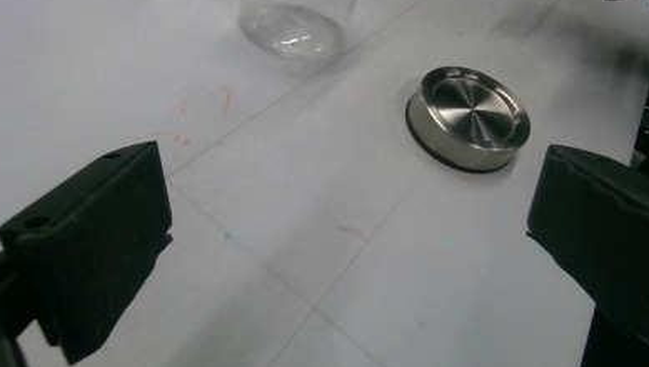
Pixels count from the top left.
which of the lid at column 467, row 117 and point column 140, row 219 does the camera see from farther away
The lid at column 467, row 117

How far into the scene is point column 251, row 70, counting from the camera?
~22.6 cm

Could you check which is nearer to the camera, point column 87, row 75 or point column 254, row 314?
Point column 254, row 314

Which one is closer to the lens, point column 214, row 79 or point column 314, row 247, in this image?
Point column 314, row 247

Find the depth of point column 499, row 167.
~22.1 cm

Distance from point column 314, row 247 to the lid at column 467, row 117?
~12.3 cm

